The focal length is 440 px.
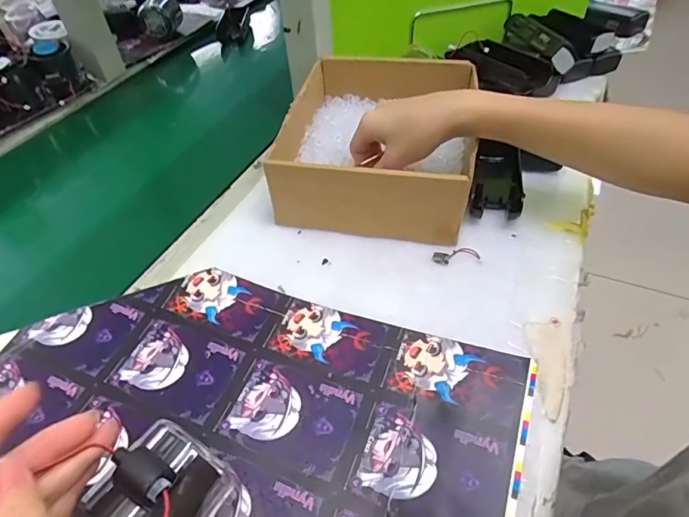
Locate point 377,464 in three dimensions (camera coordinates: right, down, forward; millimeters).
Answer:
(20, 124, 267)

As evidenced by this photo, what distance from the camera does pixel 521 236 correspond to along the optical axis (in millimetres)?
386

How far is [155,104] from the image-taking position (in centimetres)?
77.4

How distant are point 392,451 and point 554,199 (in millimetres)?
283

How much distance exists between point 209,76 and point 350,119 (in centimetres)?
43.0

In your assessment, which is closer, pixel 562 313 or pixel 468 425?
pixel 468 425

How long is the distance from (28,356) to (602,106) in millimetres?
459

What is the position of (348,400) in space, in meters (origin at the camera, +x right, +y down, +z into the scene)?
(0.002, 0.095, 0.294)

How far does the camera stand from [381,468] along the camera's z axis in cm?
26.5

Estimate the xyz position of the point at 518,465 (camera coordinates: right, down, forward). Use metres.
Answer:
(0.099, 0.118, 0.255)

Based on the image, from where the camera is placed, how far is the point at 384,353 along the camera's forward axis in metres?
0.311

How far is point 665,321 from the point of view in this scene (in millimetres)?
1141

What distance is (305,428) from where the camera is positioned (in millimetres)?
284

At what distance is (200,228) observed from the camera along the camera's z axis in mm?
427

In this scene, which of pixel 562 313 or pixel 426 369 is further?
pixel 562 313

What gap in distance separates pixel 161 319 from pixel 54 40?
507 millimetres

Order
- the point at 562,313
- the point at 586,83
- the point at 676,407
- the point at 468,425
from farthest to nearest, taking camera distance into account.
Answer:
the point at 676,407, the point at 586,83, the point at 562,313, the point at 468,425

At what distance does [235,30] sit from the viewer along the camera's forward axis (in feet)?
2.447

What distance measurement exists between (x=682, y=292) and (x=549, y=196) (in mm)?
1060

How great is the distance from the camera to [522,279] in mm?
359

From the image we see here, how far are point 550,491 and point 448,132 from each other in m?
0.259

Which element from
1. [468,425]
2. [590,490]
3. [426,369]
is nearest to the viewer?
[468,425]

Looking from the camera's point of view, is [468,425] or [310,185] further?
[310,185]
